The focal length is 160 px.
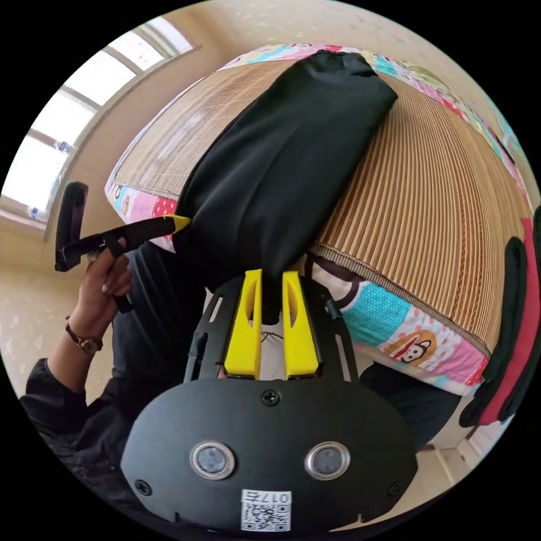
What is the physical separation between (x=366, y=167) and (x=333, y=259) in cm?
13.2

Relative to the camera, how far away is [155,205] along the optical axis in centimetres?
24.4

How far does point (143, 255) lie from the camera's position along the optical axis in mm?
254

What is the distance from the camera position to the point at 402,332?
131 mm

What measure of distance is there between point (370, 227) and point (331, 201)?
52 mm

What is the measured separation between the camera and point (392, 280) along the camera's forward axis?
133mm

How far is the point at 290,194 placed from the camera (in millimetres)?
145

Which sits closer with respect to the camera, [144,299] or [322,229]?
[322,229]

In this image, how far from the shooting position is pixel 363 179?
5.82 inches

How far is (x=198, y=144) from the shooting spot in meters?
0.240

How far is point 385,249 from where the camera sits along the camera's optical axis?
13.8 cm

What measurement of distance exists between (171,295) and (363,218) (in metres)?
0.314

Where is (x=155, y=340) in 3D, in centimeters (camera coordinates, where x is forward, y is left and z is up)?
(22.0, 19.7, -11.4)

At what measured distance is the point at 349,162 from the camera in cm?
12.7

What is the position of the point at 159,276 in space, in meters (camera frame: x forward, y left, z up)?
(0.251, 0.202, -0.003)

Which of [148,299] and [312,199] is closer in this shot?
[312,199]

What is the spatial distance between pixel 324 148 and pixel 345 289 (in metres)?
0.151

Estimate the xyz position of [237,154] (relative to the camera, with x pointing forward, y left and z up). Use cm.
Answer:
(17.0, 4.1, 15.9)

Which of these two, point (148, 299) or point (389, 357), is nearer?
point (389, 357)

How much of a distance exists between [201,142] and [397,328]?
0.449 m

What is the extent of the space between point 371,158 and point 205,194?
0.754ft
